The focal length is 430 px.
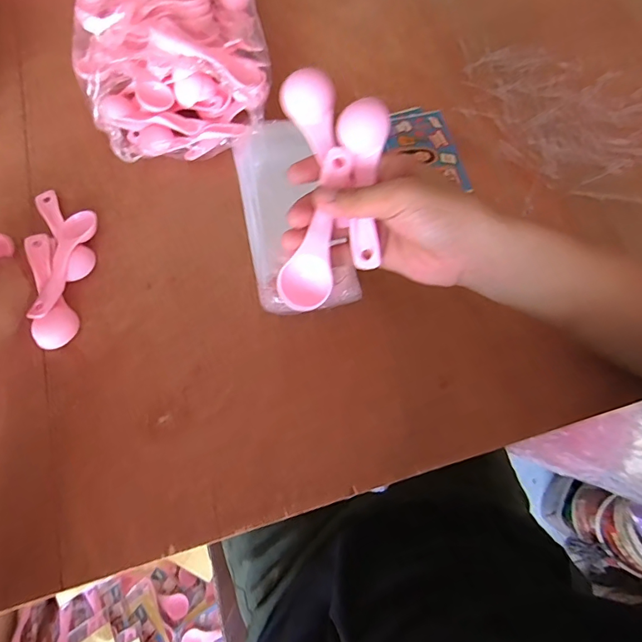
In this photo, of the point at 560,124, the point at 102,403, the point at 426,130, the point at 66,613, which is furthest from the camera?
the point at 66,613

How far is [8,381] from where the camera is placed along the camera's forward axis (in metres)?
0.35

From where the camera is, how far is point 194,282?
392 millimetres

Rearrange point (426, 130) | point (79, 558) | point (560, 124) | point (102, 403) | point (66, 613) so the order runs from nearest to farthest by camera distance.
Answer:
point (79, 558) < point (102, 403) < point (426, 130) < point (560, 124) < point (66, 613)

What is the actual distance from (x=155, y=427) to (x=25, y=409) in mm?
110

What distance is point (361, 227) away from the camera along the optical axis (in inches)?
12.12

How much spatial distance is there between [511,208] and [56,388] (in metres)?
0.46

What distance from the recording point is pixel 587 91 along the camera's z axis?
19.64 inches

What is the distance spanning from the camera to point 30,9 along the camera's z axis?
0.52 m

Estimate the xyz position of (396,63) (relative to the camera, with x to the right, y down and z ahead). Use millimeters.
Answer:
(89, -307, 509)

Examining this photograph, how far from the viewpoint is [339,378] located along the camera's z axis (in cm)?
37.1

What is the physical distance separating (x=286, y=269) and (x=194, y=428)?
157mm

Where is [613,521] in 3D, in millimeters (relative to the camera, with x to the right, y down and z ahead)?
(619, 424, 1010)

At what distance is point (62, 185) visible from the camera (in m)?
0.43

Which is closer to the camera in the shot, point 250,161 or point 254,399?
point 254,399

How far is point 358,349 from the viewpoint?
38.3 cm

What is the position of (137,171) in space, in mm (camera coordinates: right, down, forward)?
(-195, -158, 433)

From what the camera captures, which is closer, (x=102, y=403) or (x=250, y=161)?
(x=102, y=403)

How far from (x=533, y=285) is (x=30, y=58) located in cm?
61.5

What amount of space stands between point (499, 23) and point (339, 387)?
51.5cm

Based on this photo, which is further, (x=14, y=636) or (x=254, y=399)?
(x=14, y=636)

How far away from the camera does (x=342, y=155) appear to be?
30.1cm

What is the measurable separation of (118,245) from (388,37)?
1.355 feet
